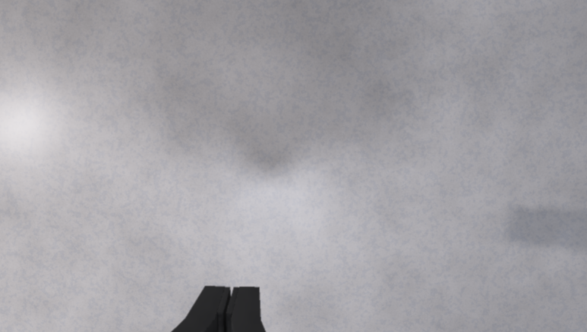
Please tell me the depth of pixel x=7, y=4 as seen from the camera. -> I'd say 25.5 cm.
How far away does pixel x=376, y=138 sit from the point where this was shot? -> Depth: 26.7 cm.
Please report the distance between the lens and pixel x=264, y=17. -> It's 25.5 cm away.
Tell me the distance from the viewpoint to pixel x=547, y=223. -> That's 27.6 cm.
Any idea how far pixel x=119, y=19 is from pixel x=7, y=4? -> Straight line: 6.6 cm.
